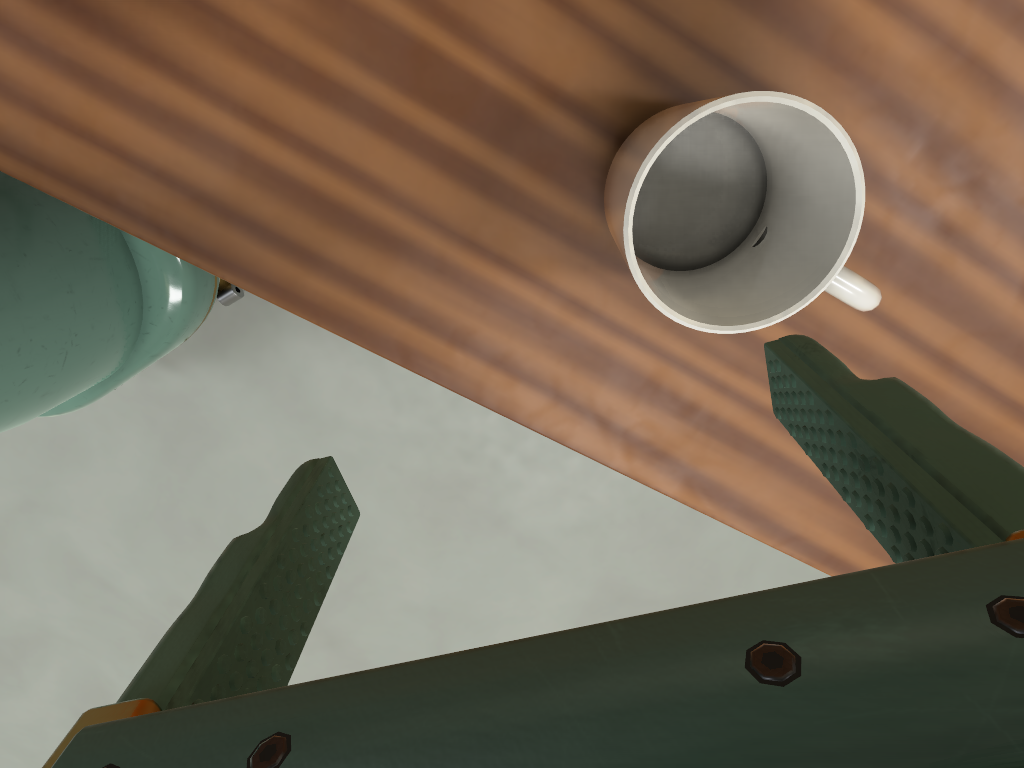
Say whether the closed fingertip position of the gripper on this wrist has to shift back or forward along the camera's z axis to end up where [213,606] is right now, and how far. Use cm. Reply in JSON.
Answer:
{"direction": "back", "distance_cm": 4.3}

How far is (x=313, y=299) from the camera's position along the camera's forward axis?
0.992ft

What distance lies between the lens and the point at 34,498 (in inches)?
51.21

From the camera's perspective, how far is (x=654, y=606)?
1.38 meters

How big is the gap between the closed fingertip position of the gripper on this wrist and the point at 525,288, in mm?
157

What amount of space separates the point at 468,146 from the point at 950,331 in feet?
0.84

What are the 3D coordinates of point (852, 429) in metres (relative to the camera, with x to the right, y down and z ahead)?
(0.058, 0.008, 0.101)

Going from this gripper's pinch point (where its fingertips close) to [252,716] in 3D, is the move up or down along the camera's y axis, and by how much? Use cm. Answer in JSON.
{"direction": "down", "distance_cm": 2.4}

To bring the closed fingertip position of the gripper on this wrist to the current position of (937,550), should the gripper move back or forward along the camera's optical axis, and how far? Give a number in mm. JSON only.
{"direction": "back", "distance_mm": 71}

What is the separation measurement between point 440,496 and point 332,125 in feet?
3.49

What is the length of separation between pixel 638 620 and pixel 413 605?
1.45 meters

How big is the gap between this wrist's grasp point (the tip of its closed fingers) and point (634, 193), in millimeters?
94

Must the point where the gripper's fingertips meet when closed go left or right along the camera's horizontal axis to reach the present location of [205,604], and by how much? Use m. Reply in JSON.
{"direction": "left", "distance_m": 0.066}

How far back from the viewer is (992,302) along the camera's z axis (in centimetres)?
29.3

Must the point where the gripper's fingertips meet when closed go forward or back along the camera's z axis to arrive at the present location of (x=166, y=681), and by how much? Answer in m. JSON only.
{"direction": "back", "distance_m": 0.058}

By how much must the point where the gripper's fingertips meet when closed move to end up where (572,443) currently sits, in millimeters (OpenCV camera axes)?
(25, 20, 181)

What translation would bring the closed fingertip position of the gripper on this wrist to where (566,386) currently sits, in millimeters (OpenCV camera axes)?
(20, -12, 166)

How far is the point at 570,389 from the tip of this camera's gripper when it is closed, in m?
0.17

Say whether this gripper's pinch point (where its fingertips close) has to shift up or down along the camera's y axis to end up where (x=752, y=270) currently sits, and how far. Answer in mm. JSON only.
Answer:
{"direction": "up", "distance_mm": 61}

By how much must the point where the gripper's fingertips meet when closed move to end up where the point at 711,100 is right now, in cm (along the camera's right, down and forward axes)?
(5.6, -10.5, 4.1)
